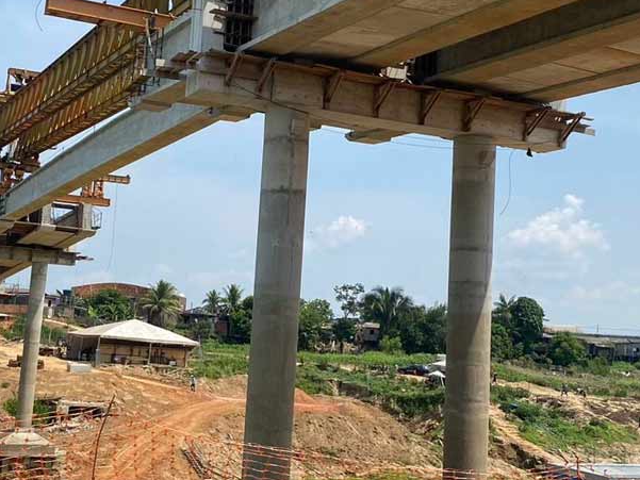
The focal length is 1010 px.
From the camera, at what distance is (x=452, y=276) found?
20.3m

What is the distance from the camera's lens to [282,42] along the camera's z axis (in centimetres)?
1776

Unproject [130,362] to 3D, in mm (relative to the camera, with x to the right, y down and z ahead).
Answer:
(-12195, 7864, 65501)

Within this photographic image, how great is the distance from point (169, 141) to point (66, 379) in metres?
29.9

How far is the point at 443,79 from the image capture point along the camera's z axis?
65.2ft

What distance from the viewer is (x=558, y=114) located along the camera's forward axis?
69.8 ft

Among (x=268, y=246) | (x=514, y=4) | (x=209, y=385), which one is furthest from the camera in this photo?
(x=209, y=385)

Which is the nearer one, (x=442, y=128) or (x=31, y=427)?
(x=442, y=128)

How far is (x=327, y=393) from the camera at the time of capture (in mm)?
56902

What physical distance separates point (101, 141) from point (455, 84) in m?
12.5

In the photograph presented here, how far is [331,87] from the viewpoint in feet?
62.1

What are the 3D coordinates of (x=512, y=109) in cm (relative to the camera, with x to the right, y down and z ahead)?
(403, -274, 2095)

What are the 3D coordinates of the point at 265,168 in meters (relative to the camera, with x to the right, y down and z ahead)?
(-1.01, -1.32, 18.68)

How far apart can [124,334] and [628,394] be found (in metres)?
34.4

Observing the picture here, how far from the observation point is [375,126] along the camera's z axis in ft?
66.1

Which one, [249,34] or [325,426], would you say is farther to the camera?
[325,426]

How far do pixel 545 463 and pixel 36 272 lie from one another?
25658mm

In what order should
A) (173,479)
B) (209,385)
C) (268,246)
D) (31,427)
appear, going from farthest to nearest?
1. (209,385)
2. (31,427)
3. (173,479)
4. (268,246)

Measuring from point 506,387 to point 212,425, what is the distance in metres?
24.5

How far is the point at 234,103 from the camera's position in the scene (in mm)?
18634

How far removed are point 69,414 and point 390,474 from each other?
14.9m

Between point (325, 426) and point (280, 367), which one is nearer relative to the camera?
point (280, 367)

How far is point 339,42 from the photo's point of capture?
17.8 meters
